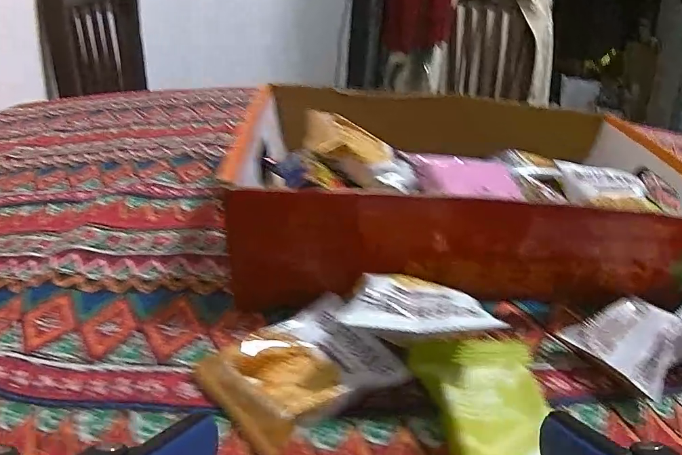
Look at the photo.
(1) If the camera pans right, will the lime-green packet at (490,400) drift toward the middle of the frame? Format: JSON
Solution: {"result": "yes"}
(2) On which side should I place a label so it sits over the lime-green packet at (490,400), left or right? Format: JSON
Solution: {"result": "right"}
